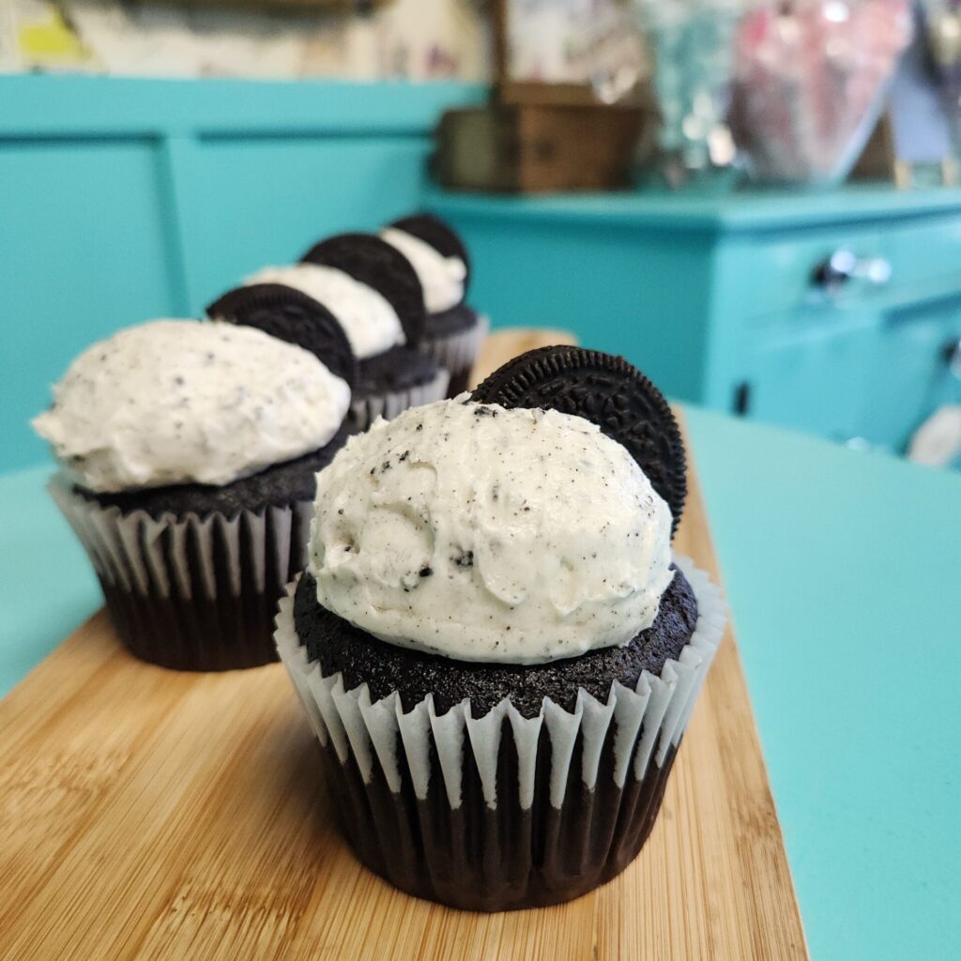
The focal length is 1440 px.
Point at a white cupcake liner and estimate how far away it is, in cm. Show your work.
Position in the image: (481, 738)
Opposite edges: (316, 734), (693, 704)
Size in pixels = sqrt((693 - 316)^2 + (734 - 704)^2) = 378 px
Actual size ≈ 6.3 cm
Distance from the camera = focal length * actual size / size in pixels = 1440 * 6.3 / 378 = 24.0 cm
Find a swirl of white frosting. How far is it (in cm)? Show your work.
Position in the image: (491, 535)
Opposite edges: (315, 518), (670, 553)
Size in pixels = sqrt((670 - 315)^2 + (553 - 518)^2) = 357 px
Actual size ≈ 5.8 cm
Distance from the camera = focal length * actual size / size in pixels = 1440 * 5.8 / 357 = 23.4 cm
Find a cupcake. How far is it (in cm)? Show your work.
Position in the image: (503, 633)
Opposite edges: (465, 906), (549, 348)
Size in pixels = sqrt((549 - 465)^2 + (906 - 348)^2) = 564 px
Actual size ≈ 9.5 cm
Distance from the camera = focal length * actual size / size in pixels = 1440 * 9.5 / 564 = 24.3 cm
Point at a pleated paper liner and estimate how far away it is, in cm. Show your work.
Position in the image: (503, 776)
Opposite edges: (333, 796), (672, 757)
Size in pixels = sqrt((672 - 333)^2 + (796 - 757)^2) = 341 px
Actual size ≈ 5.8 cm
Distance from the camera = focal length * actual size / size in pixels = 1440 * 5.8 / 341 = 24.5 cm
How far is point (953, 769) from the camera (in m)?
0.268
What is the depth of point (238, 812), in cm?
26.6
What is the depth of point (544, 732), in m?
0.235
